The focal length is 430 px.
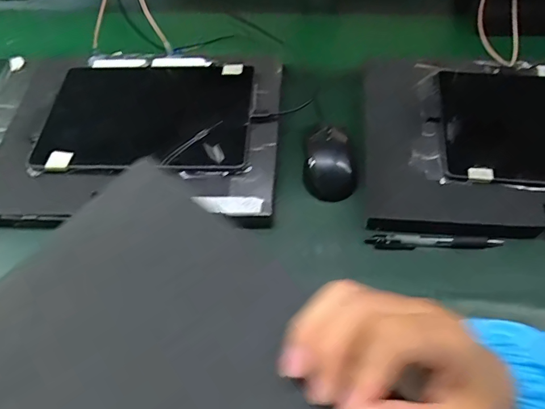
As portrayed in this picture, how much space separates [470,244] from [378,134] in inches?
6.45

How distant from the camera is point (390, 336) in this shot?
209mm

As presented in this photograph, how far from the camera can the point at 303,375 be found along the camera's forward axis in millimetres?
219

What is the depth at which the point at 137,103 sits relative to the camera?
0.548 metres

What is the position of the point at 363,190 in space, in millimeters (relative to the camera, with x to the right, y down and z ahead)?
(104, -16, 490)

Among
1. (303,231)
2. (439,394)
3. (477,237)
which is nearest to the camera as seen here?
(439,394)

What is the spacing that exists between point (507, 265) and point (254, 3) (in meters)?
0.775

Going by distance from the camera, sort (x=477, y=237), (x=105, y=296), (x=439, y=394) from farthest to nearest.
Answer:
1. (x=477, y=237)
2. (x=105, y=296)
3. (x=439, y=394)

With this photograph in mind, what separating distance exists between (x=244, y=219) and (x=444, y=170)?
0.752 feet

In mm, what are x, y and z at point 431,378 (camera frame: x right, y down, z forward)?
(85, 93, 230)

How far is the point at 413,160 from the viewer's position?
1.597 feet

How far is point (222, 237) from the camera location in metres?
0.336

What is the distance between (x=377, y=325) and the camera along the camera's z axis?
0.696 ft

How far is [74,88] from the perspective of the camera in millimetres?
555

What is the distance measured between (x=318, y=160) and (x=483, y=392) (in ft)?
1.062

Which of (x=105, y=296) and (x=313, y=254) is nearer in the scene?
(x=105, y=296)

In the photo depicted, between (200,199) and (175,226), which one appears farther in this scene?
(200,199)

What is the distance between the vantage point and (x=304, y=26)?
2.919 ft

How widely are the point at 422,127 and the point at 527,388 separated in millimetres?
319

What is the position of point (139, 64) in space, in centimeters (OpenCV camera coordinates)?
(-17.9, -18.9, 57.9)

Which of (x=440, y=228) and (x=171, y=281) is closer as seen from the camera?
(x=171, y=281)

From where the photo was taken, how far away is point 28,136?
1.726 ft

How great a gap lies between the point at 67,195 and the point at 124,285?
8.52 inches
